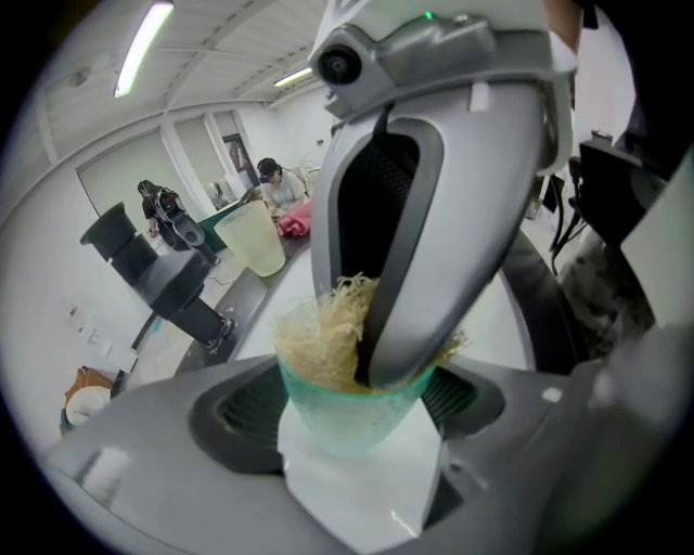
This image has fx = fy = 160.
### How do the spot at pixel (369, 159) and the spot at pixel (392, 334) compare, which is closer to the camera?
the spot at pixel (392, 334)

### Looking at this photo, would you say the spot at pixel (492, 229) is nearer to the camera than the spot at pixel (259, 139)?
yes

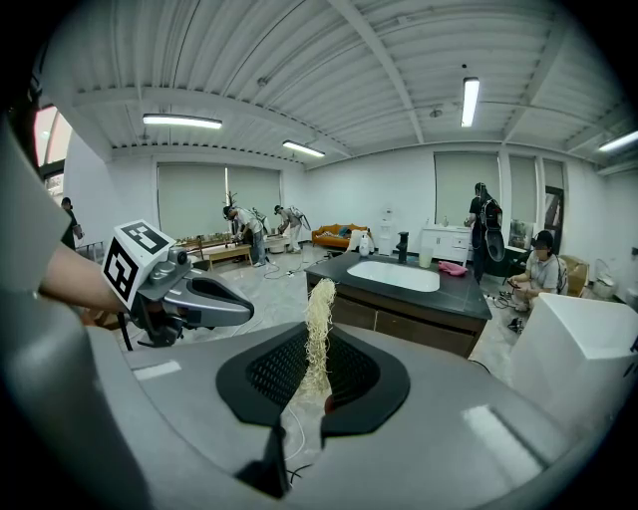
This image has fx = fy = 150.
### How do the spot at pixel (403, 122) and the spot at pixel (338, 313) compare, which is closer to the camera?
the spot at pixel (338, 313)

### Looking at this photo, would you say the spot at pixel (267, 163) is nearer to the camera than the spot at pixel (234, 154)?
no

